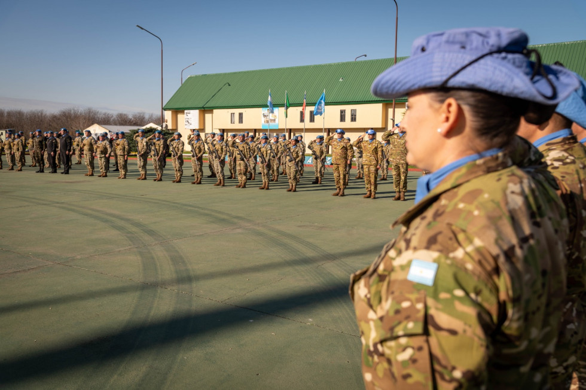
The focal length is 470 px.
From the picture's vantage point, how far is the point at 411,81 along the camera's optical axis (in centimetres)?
130

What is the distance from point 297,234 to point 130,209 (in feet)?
15.3

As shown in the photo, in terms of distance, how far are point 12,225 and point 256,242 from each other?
473 cm

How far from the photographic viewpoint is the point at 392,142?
46.4 feet

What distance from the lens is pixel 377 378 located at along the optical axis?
1234mm

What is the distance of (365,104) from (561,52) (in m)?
15.2

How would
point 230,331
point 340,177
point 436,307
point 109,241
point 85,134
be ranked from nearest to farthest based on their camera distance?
point 436,307 < point 230,331 < point 109,241 < point 340,177 < point 85,134

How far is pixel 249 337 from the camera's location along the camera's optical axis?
3930 millimetres

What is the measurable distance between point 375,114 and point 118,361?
38565 millimetres

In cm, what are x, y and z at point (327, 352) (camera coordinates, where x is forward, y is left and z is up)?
(368, -27, -123)

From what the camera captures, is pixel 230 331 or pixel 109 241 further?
pixel 109 241

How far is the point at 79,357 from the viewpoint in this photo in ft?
11.6

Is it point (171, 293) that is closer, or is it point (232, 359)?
point (232, 359)

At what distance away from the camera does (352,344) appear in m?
3.82

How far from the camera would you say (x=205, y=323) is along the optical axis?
4172 millimetres

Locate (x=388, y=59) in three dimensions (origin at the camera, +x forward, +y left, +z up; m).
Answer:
(41.09, -8.38, 11.90)

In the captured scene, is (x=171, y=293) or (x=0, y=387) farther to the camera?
(x=171, y=293)

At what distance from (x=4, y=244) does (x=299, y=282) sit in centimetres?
476

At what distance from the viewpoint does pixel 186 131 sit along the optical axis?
51.7 metres

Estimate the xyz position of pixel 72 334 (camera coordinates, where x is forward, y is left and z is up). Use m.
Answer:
(3.93, 1.85, -1.17)

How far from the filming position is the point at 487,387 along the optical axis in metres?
1.17

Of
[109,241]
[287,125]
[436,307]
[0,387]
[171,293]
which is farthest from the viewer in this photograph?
[287,125]

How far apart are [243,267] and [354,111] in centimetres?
3703
